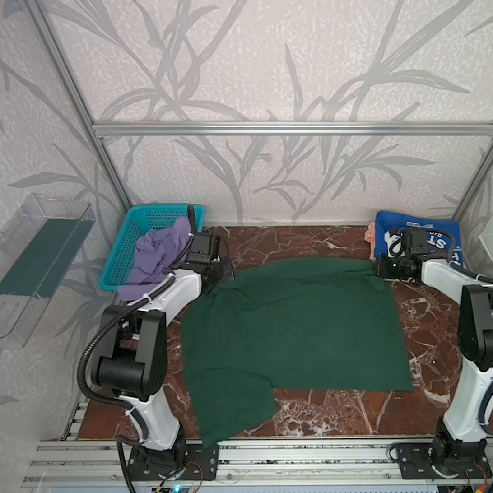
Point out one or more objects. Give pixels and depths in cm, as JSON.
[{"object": "aluminium back crossbar", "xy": [471, 128], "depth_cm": 96.5}, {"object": "aluminium frame rail base", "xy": [94, 463], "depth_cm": 76.2}]
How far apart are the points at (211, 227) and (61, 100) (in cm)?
57.4
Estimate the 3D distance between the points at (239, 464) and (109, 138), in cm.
97.0
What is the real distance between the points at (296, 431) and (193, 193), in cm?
81.9
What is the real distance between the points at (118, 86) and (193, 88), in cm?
19.9
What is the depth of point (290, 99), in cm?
93.4
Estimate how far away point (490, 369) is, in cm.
55.9
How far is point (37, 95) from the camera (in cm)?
78.2
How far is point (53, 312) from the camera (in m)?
0.837
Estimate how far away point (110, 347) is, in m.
0.492
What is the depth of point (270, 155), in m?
1.067
